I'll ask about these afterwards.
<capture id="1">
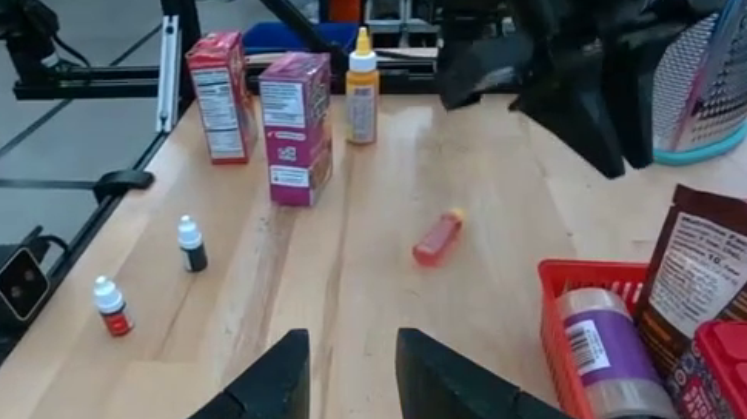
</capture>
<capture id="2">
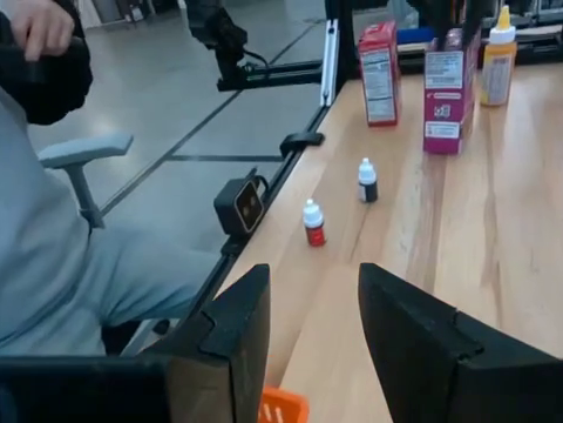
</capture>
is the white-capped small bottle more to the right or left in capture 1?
left
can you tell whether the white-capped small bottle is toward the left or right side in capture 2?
right
